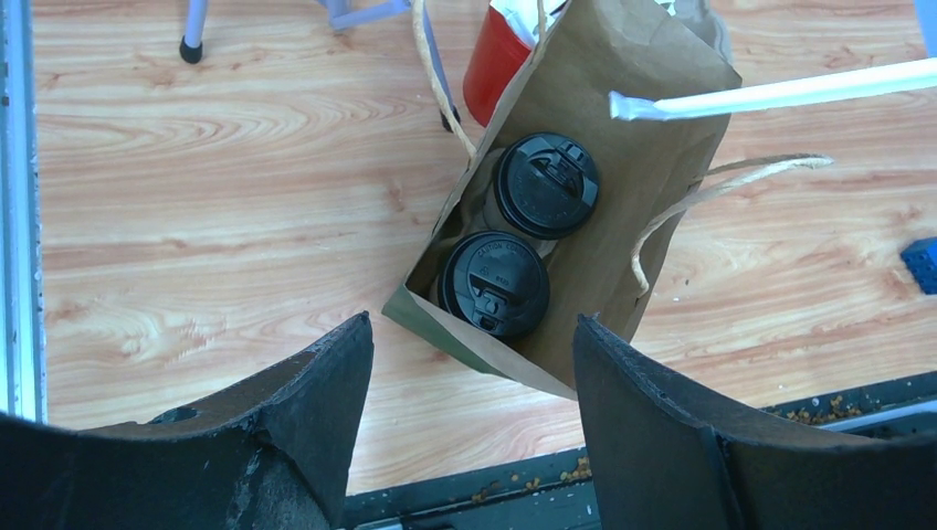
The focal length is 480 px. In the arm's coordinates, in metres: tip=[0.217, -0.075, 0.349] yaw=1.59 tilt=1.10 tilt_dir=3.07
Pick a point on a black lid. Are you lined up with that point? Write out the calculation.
Black lid: pixel (493, 286)
Where the gripper would land if lowered straight down: (411, 351)
Gap right in the image ≈ 0.052 m
Gap up in the image ≈ 0.047 m
Image right, in the arm's axes = (cos(yaw), sin(yaw)) = (cos(1.59), sin(1.59)) = (-0.019, 1.000)
Image up, in the arm's axes = (-sin(yaw), cos(yaw)) = (-1.000, -0.019)
Move = gap right × image right + gap up × image up = 0.052 × (-0.019, 1.000) + 0.047 × (-1.000, -0.019) = (-0.048, 0.051) m
New position = tip + move = (0.217, -0.075) + (-0.048, 0.051) = (0.169, -0.024) m
Length of the move = √((-0.048)² + 0.051²) = 0.070 m
Lined up (within 0.02 m)? 0.070 ≥ 0.02, so no
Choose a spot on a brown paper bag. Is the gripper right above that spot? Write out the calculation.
Brown paper bag: pixel (616, 46)
Where the gripper would land if lowered straight down: (411, 351)
Gap right in the image ≈ 0.108 m
Gap up in the image ≈ 0.187 m
Image right, in the arm's axes = (cos(yaw), sin(yaw)) = (cos(1.59), sin(1.59)) = (-0.019, 1.000)
Image up, in the arm's axes = (-sin(yaw), cos(yaw)) = (-1.000, -0.019)
Move = gap right × image right + gap up × image up = 0.108 × (-0.019, 1.000) + 0.187 × (-1.000, -0.019) = (-0.189, 0.104) m
New position = tip + move = (0.217, -0.075) + (-0.189, 0.104) = (0.028, 0.029) m
Length of the move = √((-0.189)² + 0.104²) = 0.216 m
Lined up (within 0.02 m)? 0.216 ≥ 0.02, so no
